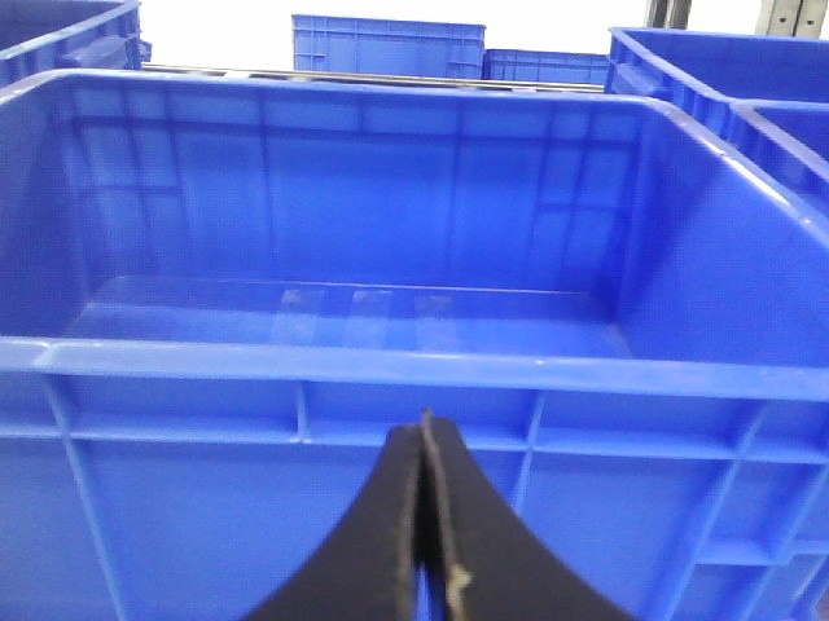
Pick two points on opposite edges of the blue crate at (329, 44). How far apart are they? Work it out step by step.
Physical size ≈ 35.2 cm
Edge pixels: (294, 42), (483, 52)
Size in pixels = sqrt((483 - 294)^2 + (52 - 42)^2) = 189 px
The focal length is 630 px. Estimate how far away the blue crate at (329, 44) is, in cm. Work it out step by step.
Depth = focal length * physical size / size in pixels = 630 * 35.2 / 189 = 117.3 cm
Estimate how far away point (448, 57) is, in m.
1.193
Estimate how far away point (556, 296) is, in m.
0.497
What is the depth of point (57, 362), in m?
0.158
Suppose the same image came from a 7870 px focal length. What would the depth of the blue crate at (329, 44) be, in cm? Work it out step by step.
Depth = focal length * physical size / size in pixels = 7870 * 35.2 / 189 = 1465.7 cm
